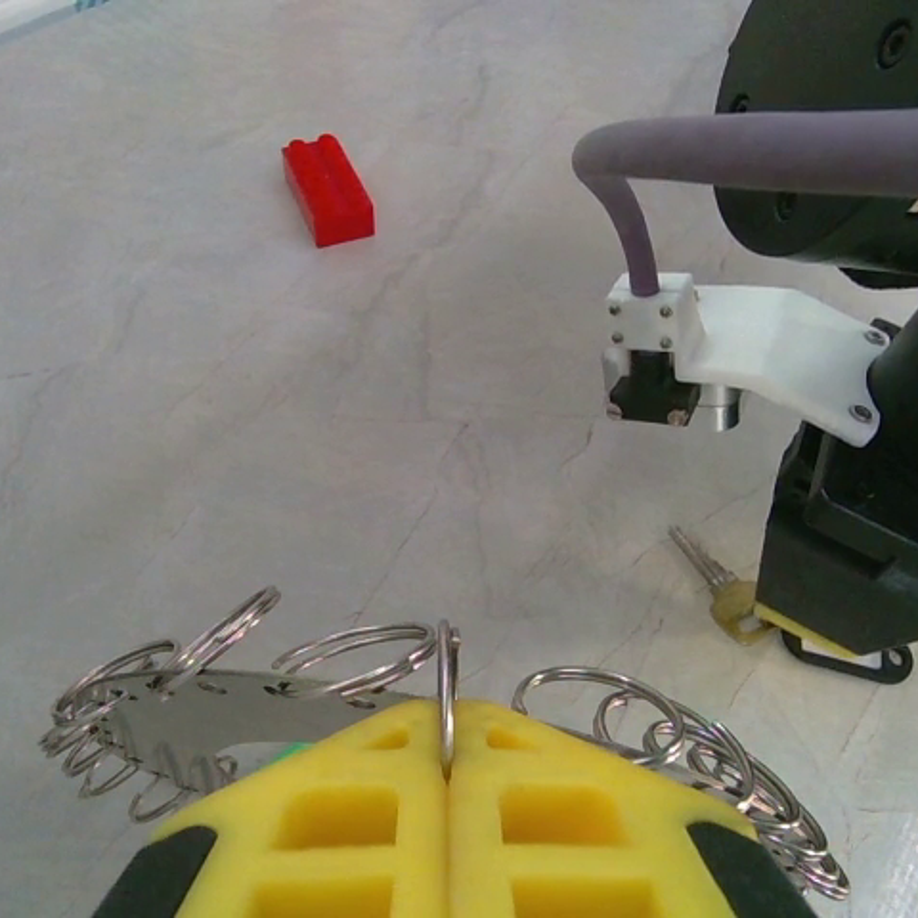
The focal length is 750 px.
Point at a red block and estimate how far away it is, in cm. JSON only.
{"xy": [329, 188], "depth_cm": 38.5}
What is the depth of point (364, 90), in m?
0.471
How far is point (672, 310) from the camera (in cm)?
19.3
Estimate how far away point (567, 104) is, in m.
0.472
